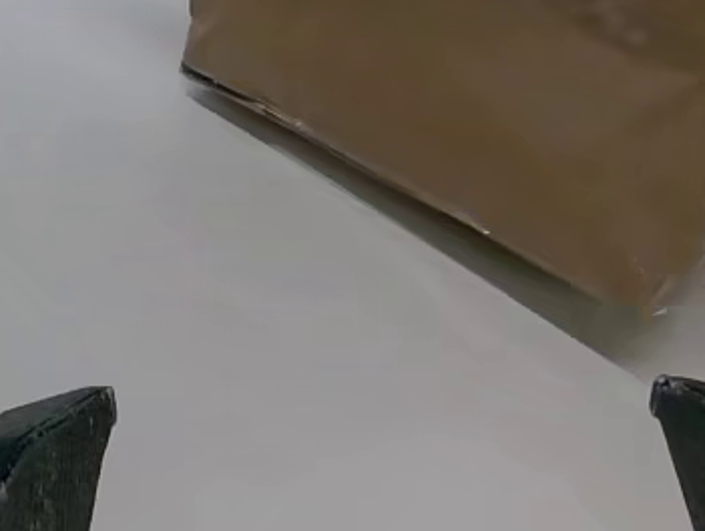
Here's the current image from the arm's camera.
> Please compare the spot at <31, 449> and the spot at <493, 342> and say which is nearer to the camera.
The spot at <31, 449>.
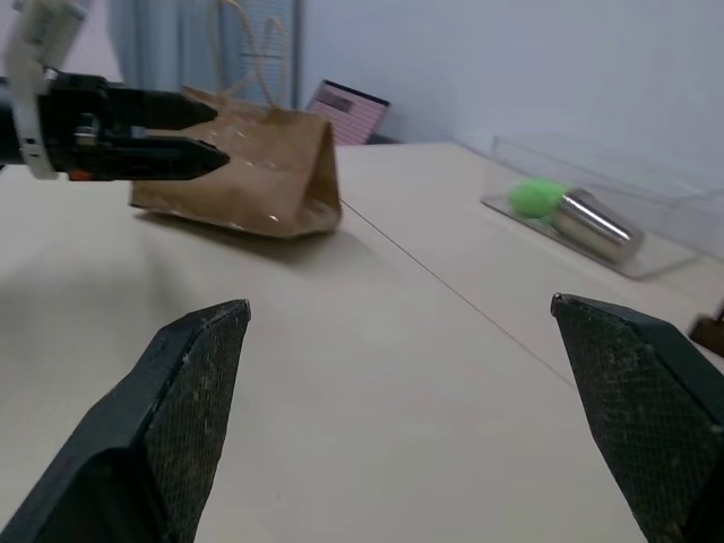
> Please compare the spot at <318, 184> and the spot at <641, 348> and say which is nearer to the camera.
The spot at <641, 348>.
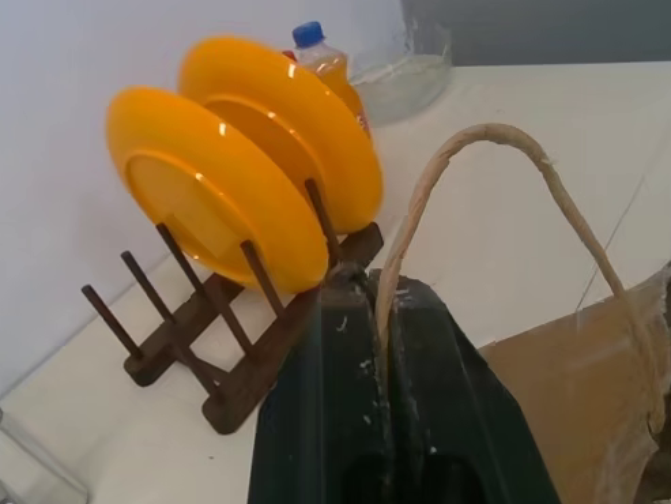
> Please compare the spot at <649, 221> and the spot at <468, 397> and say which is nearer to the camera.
The spot at <468, 397>.
